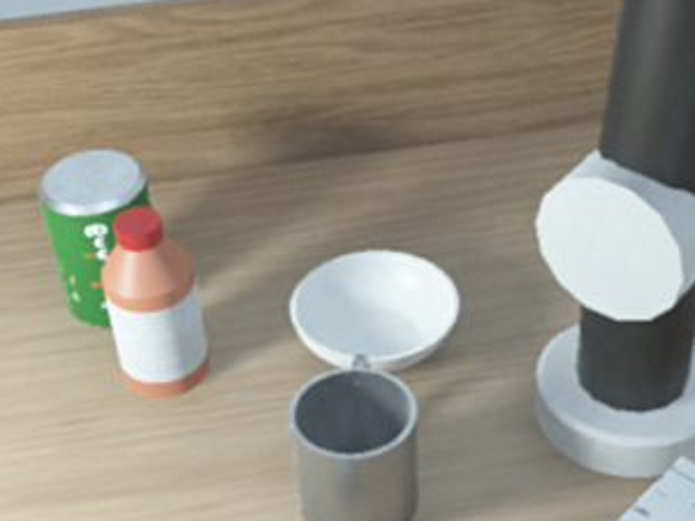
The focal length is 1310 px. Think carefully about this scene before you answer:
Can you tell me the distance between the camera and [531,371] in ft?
2.922

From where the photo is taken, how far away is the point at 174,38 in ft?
3.434

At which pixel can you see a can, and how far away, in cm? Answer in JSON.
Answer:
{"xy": [86, 223], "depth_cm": 88.6}

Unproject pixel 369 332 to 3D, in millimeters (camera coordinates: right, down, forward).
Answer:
(16, 51, 925)

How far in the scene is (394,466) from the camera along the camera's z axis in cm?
75.0

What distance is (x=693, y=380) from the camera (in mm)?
826

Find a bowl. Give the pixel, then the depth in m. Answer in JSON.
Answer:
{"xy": [374, 309], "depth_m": 0.945}

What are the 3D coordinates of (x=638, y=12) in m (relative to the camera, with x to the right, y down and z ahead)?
(0.144, -0.122, 0.651)

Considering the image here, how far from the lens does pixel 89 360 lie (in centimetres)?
92.5

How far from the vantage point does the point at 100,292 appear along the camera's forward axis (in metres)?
0.924

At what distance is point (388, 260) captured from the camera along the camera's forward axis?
94.5cm

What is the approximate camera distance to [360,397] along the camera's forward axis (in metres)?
0.803
